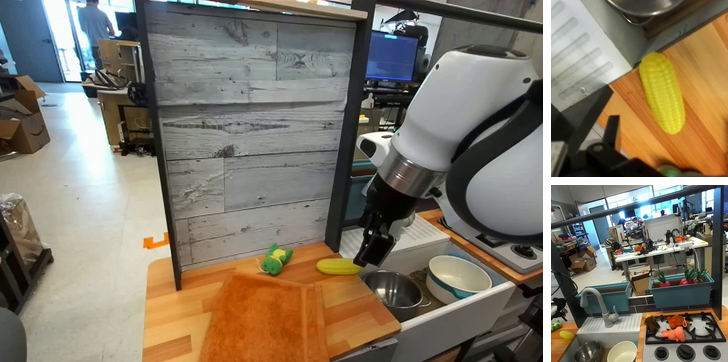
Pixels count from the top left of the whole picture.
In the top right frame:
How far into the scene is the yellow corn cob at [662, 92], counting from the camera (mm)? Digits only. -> 221
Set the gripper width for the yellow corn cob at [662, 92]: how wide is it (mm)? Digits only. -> 35
